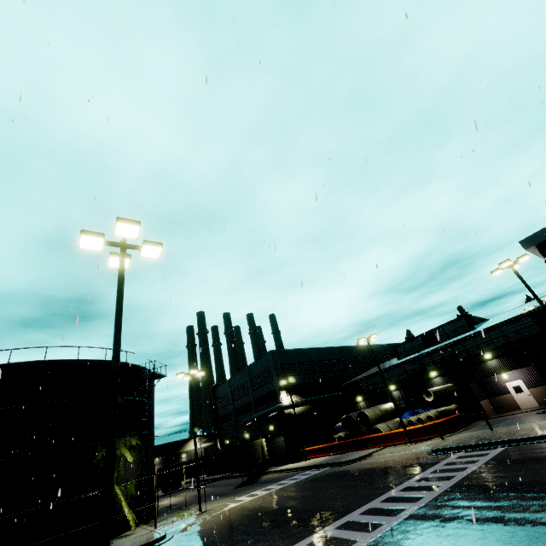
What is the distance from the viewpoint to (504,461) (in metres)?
12.8

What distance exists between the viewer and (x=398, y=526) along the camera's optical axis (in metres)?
9.05

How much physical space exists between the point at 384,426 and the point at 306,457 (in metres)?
11.6

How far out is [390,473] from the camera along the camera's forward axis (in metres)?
16.8

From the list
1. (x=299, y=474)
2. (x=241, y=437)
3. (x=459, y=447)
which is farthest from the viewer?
(x=241, y=437)

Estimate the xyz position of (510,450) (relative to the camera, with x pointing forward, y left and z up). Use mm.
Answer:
(14383, -12518, -9371)

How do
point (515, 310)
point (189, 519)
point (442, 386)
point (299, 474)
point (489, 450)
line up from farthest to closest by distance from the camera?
1. point (515, 310)
2. point (442, 386)
3. point (299, 474)
4. point (189, 519)
5. point (489, 450)

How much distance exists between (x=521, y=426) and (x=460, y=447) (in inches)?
186

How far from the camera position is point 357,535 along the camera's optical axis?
30.5 feet

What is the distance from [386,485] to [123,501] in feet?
59.1

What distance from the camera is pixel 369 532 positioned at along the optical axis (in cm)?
921

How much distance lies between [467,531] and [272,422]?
37.2 m

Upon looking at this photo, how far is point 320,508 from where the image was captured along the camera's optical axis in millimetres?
13555

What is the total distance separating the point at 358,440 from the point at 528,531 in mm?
25312

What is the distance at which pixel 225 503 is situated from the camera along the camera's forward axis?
21.5 meters

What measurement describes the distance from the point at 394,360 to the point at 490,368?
53.8 feet

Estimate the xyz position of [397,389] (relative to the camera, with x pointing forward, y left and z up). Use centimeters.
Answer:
(3541, -1621, -1510)

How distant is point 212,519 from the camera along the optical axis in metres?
17.4

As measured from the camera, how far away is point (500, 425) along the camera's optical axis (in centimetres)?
2202

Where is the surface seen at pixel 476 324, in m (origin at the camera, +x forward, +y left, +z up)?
(32.59, -24.29, -6.16)

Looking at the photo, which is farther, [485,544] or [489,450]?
[489,450]

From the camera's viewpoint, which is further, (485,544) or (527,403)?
(527,403)
